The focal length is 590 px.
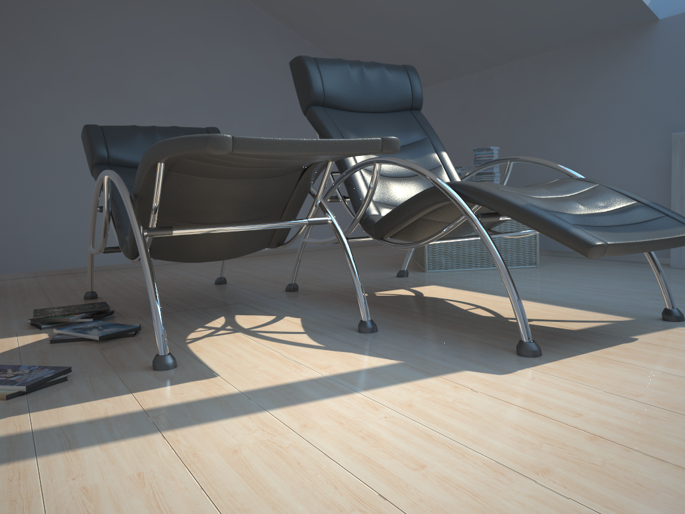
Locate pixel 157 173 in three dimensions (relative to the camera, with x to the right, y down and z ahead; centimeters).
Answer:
(-61, -28, 196)

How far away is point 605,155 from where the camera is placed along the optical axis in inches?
158

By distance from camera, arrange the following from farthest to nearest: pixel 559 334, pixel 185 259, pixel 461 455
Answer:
pixel 185 259 → pixel 559 334 → pixel 461 455

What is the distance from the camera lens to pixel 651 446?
1.16 m

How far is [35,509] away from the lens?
1020 millimetres

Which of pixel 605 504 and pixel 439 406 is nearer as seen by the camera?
pixel 605 504

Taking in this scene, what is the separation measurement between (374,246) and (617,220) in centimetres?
405

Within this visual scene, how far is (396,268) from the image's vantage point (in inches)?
162

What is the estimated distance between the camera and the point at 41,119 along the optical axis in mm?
4536

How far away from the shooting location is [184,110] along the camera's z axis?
16.6ft

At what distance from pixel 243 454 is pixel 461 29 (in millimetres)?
4073

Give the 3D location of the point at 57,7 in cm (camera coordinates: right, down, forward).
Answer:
(-218, -191, 454)

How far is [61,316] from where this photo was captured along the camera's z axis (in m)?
2.61

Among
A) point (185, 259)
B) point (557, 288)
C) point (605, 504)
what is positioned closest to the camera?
point (605, 504)

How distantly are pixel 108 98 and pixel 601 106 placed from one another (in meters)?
3.72

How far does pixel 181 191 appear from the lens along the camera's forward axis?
2.19 metres

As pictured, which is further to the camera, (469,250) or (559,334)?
(469,250)

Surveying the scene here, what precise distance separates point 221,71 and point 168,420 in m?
4.35

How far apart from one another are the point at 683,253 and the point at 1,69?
482cm

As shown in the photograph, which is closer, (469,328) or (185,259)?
(469,328)

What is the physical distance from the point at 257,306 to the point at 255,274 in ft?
4.30

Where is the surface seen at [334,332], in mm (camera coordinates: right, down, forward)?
(-32, 288, 2251)

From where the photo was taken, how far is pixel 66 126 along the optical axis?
463 centimetres
